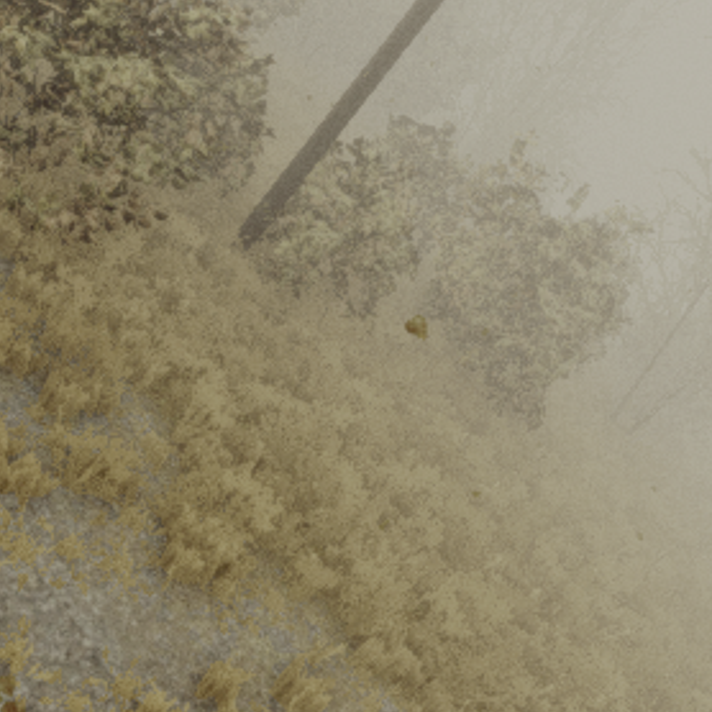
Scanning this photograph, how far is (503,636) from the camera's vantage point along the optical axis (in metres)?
9.00

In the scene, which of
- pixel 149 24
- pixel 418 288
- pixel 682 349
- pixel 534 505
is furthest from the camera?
pixel 682 349

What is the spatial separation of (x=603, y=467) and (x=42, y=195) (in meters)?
11.3

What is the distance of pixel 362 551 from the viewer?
8.05 metres

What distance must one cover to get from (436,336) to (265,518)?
7.33 m

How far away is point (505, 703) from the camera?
7.95 m

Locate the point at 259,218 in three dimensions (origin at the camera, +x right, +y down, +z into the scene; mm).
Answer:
(-1313, -1836, 11320)

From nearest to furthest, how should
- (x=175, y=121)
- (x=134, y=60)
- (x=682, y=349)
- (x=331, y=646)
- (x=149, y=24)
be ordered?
(x=331, y=646) → (x=134, y=60) → (x=149, y=24) → (x=175, y=121) → (x=682, y=349)

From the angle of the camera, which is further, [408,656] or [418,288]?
[418,288]

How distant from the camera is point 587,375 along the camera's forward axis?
20700 mm

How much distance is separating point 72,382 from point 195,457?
1303 mm

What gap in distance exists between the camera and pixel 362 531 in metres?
8.01

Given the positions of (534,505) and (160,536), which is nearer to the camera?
(160,536)

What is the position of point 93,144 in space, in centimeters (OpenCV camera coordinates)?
(-255, -203, 808)

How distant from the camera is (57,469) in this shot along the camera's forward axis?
6.21 metres

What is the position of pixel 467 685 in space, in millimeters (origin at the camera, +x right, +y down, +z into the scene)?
(1028, 3053, 7401)

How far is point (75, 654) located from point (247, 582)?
174 centimetres

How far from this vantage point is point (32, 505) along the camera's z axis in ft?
19.0

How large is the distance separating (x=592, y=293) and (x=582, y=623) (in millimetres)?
5543

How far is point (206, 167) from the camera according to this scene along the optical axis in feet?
39.8

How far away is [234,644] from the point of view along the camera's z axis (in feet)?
19.9

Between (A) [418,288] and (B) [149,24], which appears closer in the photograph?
(B) [149,24]

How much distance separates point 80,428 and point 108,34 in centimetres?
369
